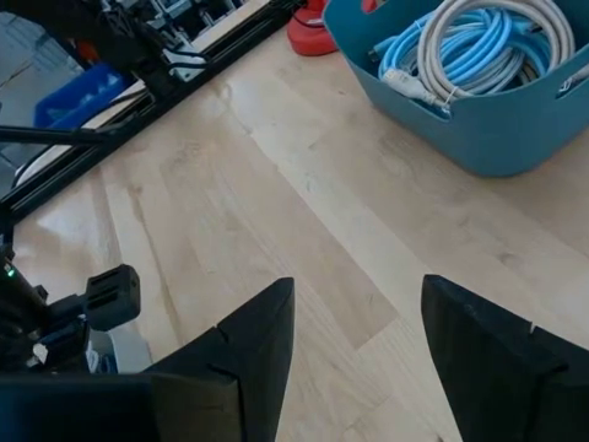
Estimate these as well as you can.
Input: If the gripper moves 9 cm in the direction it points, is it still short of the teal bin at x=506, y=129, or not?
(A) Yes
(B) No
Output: A
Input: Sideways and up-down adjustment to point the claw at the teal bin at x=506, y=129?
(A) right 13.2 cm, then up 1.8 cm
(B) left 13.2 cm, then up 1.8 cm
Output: A
